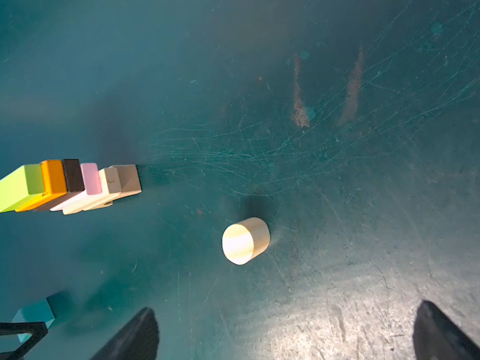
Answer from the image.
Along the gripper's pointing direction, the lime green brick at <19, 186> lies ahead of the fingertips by 14cm.
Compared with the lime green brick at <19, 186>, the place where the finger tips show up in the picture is lower.
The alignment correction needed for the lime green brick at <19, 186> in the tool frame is 21cm to the left and 4cm down.
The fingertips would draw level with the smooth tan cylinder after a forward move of 12cm.
